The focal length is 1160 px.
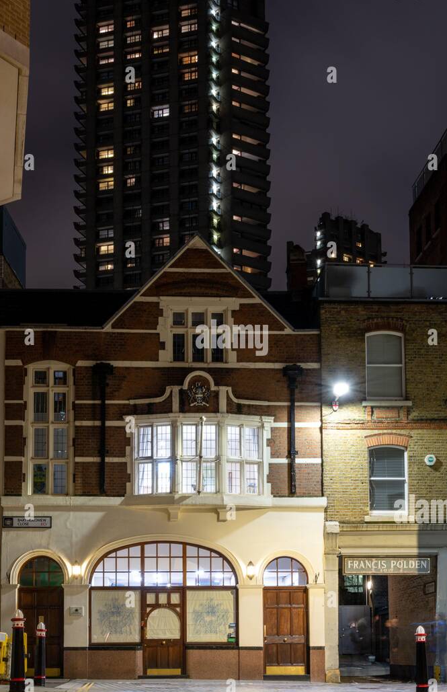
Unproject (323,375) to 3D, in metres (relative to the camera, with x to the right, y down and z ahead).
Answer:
(2.80, 0.83, 32.41)

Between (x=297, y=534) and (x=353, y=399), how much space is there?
161 inches

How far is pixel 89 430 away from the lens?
3172 cm

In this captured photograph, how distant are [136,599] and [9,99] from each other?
52.2 feet

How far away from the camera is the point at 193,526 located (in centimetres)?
3123

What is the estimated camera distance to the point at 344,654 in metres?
47.4

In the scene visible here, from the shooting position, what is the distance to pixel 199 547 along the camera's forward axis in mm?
31371

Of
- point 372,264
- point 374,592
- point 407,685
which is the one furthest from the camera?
point 374,592

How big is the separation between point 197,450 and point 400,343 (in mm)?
6741

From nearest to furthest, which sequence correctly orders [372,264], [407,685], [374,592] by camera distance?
[407,685]
[372,264]
[374,592]

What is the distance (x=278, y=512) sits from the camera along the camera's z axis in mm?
31531

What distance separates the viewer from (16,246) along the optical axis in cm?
5163

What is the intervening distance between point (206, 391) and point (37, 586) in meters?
6.92

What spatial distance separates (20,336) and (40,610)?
7.48 meters

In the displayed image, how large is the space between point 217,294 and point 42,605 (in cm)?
973

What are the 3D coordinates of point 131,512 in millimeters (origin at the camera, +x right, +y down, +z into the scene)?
(-2484, 4496, 31263)

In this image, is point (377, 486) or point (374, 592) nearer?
point (377, 486)

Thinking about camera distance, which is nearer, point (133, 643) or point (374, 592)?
point (133, 643)

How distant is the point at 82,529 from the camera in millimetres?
31139

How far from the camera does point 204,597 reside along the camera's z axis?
31110mm

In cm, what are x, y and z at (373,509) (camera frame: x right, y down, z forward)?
(416, 453, 3214)

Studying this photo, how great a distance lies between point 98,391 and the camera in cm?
3191

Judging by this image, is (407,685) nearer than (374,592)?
Yes
